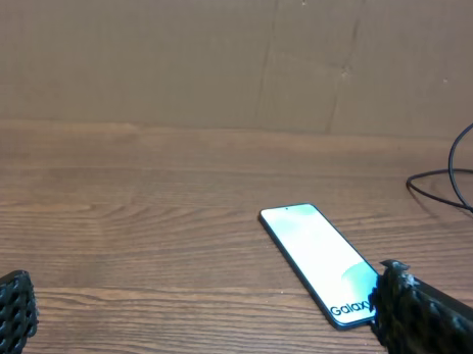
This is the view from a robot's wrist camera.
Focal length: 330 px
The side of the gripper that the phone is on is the right.
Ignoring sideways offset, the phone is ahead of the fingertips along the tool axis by 17.2 centimeters.
